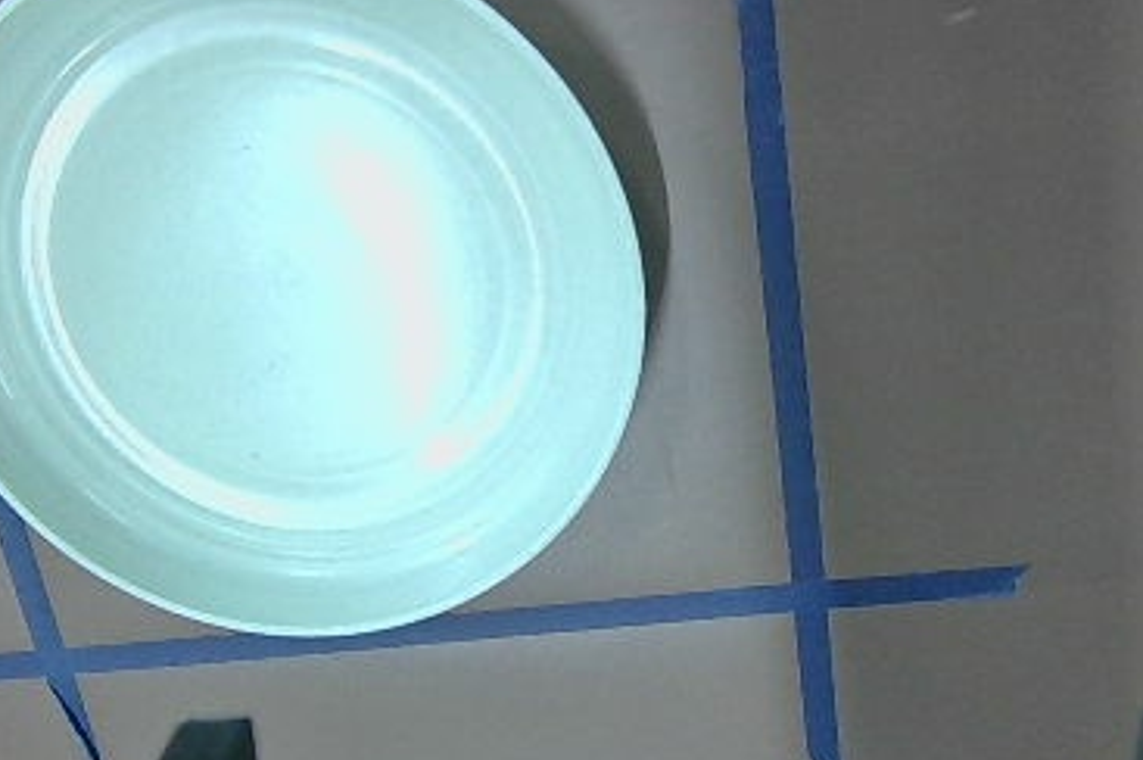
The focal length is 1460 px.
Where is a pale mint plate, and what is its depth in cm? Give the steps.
Pixel: (269, 250)
Edges: (2, 3), (544, 545)
Span in the image = sqrt((544 - 2)^2 + (545 - 3)^2) = 767 px
Real span: about 19.6 cm
Distance = focal length * real span / span in the image = 1460 * 19.6 / 767 = 37.3 cm
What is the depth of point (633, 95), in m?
0.377
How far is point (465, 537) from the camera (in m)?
0.413
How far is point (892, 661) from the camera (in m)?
0.438
